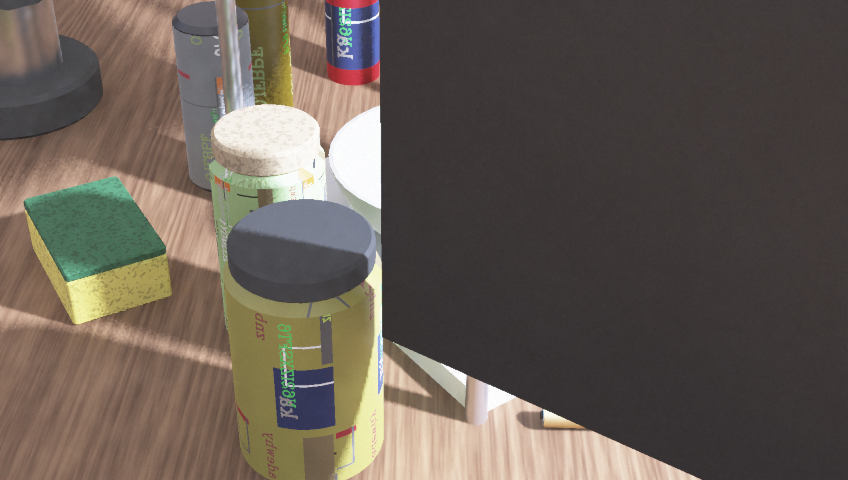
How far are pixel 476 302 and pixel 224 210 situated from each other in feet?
0.65

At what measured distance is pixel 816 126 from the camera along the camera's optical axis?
0.41m

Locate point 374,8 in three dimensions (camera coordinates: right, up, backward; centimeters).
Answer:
(-4.2, 19.7, -100.3)

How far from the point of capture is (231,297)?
57.9 centimetres

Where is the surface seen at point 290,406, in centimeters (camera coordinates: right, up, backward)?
(-6.8, -8.4, -59.7)

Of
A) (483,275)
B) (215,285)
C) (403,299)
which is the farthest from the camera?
(215,285)

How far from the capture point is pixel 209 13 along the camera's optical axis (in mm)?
826

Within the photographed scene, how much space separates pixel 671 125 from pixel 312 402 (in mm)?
250

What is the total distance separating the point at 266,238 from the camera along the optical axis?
58.5cm

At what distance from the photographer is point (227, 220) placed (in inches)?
26.62

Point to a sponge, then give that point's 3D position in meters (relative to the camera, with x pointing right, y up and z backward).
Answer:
(98, 249), at (-0.207, -0.006, -0.749)

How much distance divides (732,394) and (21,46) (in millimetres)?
670

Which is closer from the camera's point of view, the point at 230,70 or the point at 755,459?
the point at 755,459

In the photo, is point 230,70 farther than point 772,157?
Yes

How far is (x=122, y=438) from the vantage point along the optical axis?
2.184 ft

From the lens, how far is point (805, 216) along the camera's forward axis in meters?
0.42

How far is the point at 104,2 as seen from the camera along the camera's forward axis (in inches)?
46.24

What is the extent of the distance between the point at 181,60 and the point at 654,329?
460mm
